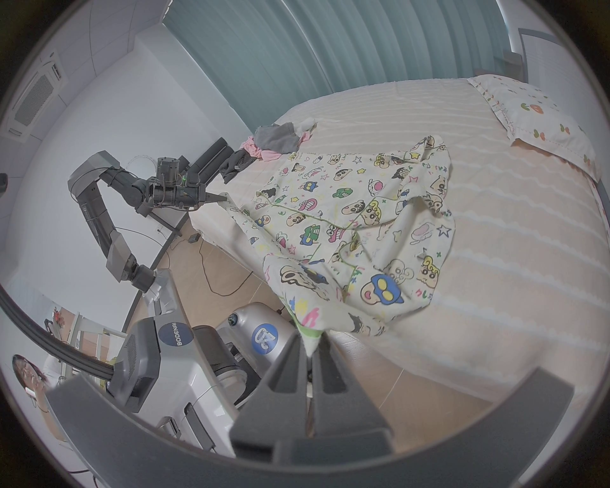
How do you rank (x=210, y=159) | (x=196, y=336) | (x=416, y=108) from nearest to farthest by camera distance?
(x=196, y=336), (x=416, y=108), (x=210, y=159)

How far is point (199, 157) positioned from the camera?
2015 millimetres

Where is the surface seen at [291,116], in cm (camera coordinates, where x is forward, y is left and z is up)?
(113.7, 10.6, 104.6)

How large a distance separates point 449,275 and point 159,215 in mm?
3083

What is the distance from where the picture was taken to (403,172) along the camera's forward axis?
1.005 ft

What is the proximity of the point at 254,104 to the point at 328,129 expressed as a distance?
203.2cm

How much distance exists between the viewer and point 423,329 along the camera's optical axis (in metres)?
0.18

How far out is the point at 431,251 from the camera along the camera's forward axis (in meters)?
0.21

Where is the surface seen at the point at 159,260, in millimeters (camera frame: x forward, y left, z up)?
(2185, 2429, -260)

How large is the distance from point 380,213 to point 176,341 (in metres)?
0.46

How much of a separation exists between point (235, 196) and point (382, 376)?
0.91 metres

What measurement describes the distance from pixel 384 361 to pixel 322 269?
0.50 metres

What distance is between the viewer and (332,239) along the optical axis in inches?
12.09

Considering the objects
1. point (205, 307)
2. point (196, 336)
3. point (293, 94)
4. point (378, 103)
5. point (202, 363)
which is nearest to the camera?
point (202, 363)

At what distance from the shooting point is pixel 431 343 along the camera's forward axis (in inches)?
6.44

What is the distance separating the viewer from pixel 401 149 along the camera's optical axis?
361 millimetres

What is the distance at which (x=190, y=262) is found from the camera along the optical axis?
1.54 m

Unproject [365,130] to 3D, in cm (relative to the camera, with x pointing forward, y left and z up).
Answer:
(49.2, -21.5, 40.2)

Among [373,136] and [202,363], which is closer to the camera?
[202,363]

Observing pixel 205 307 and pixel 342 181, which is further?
pixel 205 307

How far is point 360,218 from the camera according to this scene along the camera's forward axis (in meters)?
0.29

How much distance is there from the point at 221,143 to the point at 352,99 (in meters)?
2.20
